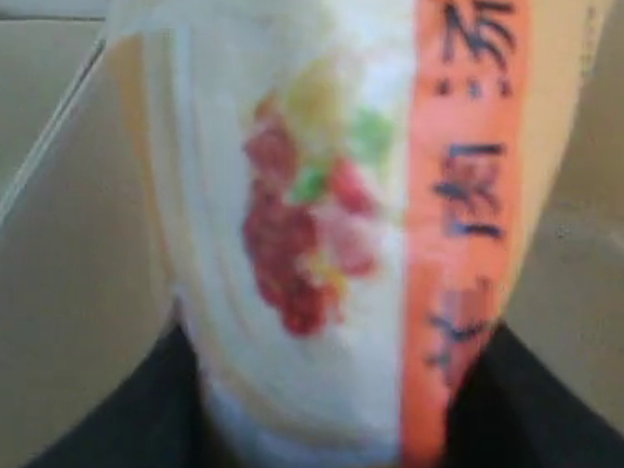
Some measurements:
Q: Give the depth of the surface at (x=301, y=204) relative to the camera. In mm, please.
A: Roughly 80 millimeters.
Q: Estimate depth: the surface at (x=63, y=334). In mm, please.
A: Roughly 235 millimeters.
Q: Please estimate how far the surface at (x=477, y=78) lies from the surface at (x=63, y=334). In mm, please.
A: Roughly 182 millimeters.
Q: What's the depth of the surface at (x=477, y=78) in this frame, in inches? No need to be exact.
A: Roughly 3 inches.
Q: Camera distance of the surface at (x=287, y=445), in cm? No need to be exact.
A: Roughly 9 centimeters.
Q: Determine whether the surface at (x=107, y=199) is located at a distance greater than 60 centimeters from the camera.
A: No.
